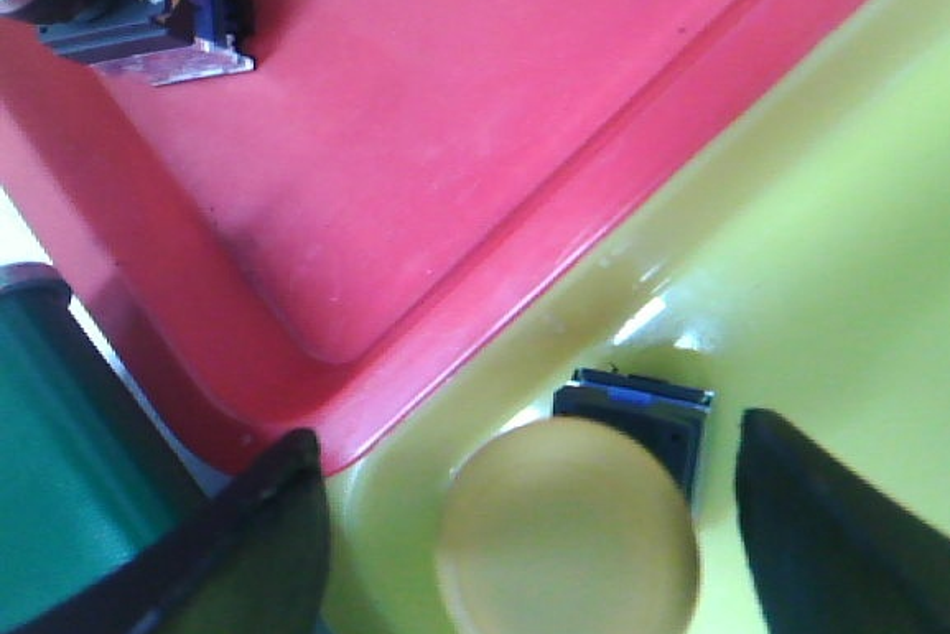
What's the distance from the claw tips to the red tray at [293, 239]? 12.0 centimetres
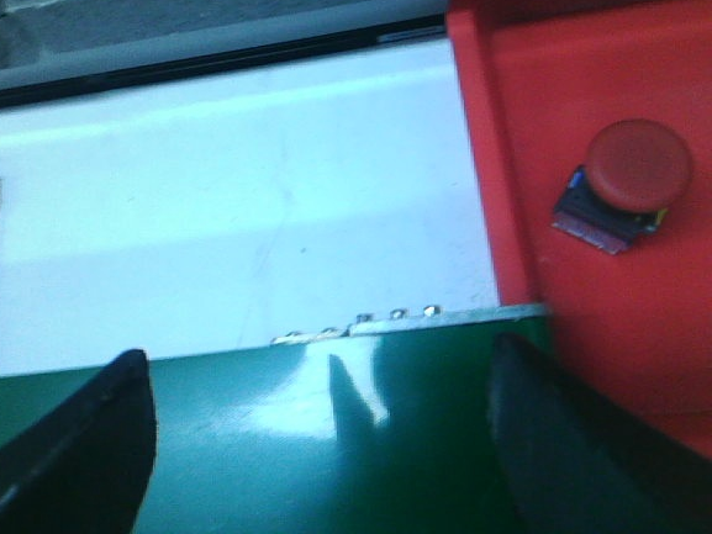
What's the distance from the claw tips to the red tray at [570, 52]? 28.3 centimetres
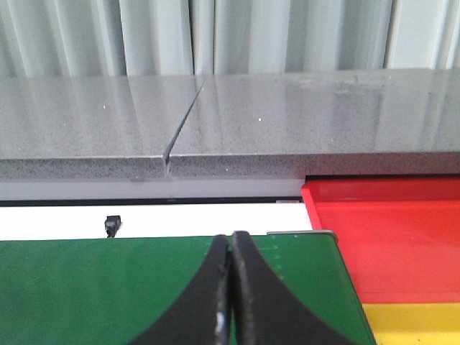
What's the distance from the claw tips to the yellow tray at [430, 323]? 34.3 centimetres
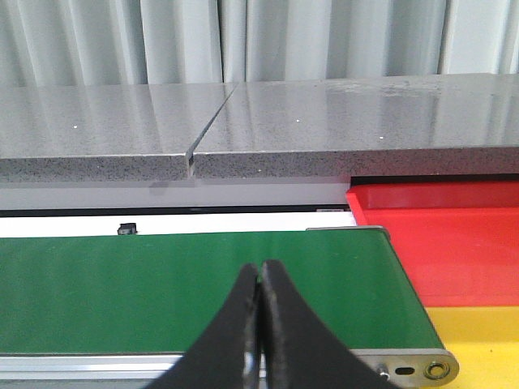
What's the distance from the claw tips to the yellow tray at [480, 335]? 30.3 centimetres
